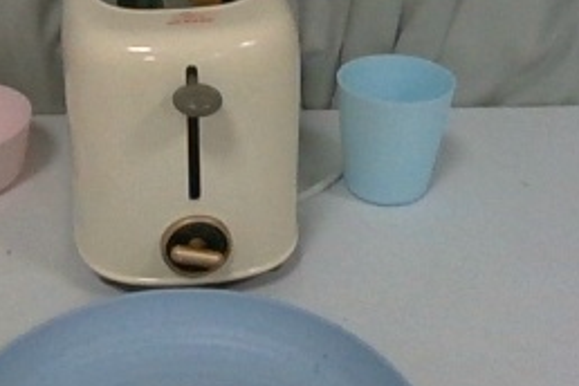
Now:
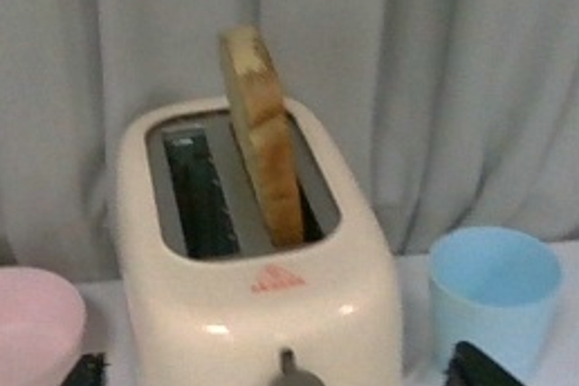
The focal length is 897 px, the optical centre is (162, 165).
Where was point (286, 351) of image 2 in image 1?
[191, 67]
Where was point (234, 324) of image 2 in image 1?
[148, 46]
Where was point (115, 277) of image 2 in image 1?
[64, 108]
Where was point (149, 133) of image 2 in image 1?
out of view
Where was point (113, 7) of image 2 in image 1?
out of view
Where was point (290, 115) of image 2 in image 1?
out of view
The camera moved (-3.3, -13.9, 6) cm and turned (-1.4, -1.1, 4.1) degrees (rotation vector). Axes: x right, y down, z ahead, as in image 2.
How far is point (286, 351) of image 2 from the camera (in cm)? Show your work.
Match in image 1: (191, 67)
Lens distortion: small
Corrected for the turn = (191, 67) rotated by (1.4, 1.1, -4.1) degrees = (200, 42)
Disparity in y = 42 − 351 = -309 px
Pixels from centre = 42 − 165 = -123 px
Depth = (focal length × move down − pixels from centre × move ahead) ÷ disparity = (897 × (-13.9) − (-123) × 6) ÷ (-309) = (-12468.3 − (-738)) ÷ (-309) = -11730.3 ÷ (-309) = 38.0 cm
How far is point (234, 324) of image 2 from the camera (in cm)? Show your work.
Match in image 1: (148, 46)
Lens distortion: small
Corrected for the turn = (148, 46) rotated by (1.4, 1.1, -4.1) degrees = (156, 24)
Disparity in y = 24 − 324 = -300 px
Pixels from centre = 24 − 165 = -141 px
Depth = (focal length × move down − pixels from centre × move ahead) ÷ disparity = (897 × (-13.9) − (-141) × 6) ÷ (-300) = (-12468.3 − (-846)) ÷ (-300) = -11622.3 ÷ (-300) = 38.7 cm
